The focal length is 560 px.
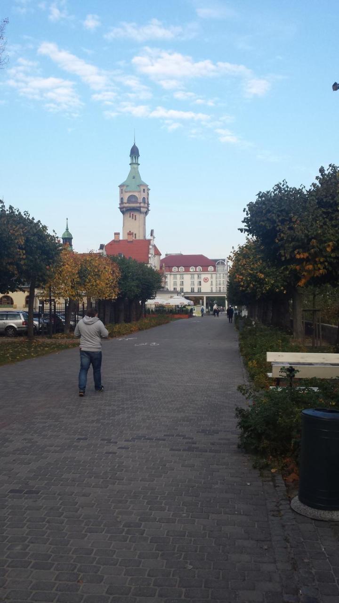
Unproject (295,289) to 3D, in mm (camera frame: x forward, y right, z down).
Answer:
(21234, 4786, -455)

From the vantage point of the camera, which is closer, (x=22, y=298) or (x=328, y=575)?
(x=328, y=575)

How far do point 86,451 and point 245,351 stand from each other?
11.2 m

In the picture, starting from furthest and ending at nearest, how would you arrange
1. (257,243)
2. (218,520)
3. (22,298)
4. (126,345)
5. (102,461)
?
1. (22,298)
2. (126,345)
3. (257,243)
4. (102,461)
5. (218,520)

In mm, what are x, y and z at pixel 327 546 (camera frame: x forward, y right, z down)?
(4039, 1141, 1765)

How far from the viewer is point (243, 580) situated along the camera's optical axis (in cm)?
359

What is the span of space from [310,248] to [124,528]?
11.1 metres

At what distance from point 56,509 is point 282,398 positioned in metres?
3.21

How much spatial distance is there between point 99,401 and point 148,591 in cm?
677

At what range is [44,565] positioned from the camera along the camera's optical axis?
3762 millimetres

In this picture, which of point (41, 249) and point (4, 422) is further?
point (41, 249)

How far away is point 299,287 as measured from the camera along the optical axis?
19984 millimetres

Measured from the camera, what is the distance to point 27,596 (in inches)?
133

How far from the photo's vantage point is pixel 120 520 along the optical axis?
14.9 ft

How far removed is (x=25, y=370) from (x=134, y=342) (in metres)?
11.7

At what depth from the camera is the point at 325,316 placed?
29.4m

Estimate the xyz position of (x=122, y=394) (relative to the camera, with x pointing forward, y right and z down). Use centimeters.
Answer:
(1081, -91, 179)

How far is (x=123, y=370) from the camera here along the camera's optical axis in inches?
579

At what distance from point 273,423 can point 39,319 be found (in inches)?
1040

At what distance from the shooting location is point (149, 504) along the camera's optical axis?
4.93m

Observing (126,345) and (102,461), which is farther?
(126,345)

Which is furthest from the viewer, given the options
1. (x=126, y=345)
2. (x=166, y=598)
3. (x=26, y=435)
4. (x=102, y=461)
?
(x=126, y=345)

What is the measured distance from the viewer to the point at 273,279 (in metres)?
25.6
